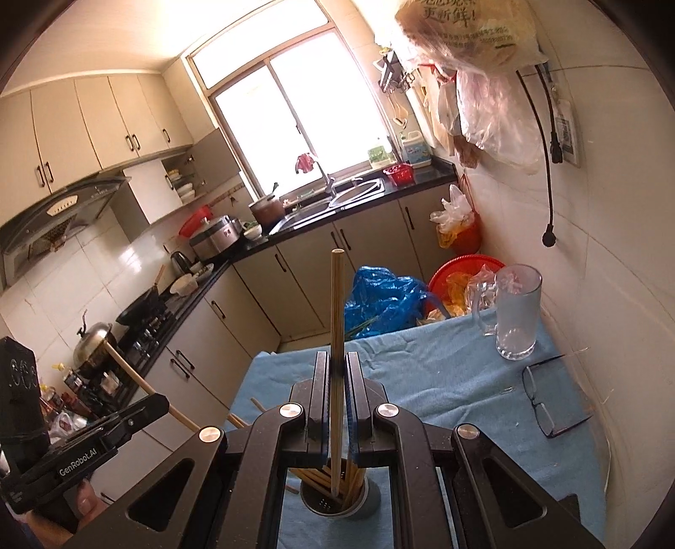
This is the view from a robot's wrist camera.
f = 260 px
> I'd like to know the distance between the blue cloth near (x=443, y=380) and the point at (x=421, y=358). Give it in centimetres. Return JSON.
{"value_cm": 7.0}
> How far off is the blue cloth near (x=443, y=380) from whoever took this picture? Give it in centimetres. Return JSON.
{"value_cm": 40.5}
> What's the camera depth reading for the point at (x=191, y=397)? Give it in centimetres. Return JSON.
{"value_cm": 102.0}
> Looking at this photo, what's the depth of the point at (x=130, y=417)? Give it in centimetres. Return JSON.
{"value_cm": 12.5}
